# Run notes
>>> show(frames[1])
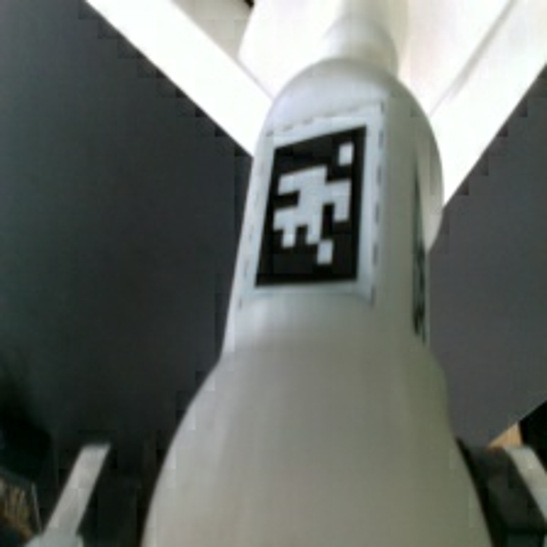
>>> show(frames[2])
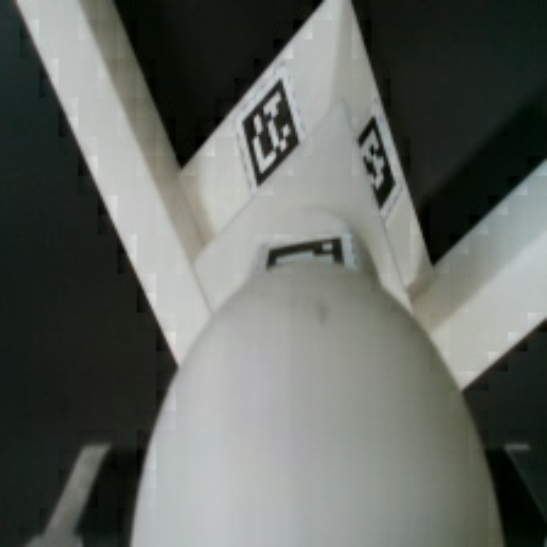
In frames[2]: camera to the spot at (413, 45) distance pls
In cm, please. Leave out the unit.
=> 17.0
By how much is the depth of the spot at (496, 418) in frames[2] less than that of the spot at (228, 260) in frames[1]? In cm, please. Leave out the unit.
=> 5.2
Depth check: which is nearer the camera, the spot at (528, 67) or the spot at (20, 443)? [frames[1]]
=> spot at (528, 67)
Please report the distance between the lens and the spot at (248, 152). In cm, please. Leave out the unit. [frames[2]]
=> 16.7
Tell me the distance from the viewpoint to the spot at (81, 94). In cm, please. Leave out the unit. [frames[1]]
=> 21.7
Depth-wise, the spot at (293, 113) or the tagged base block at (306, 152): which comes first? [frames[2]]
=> tagged base block at (306, 152)
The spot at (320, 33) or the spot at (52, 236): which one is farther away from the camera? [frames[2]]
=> spot at (52, 236)
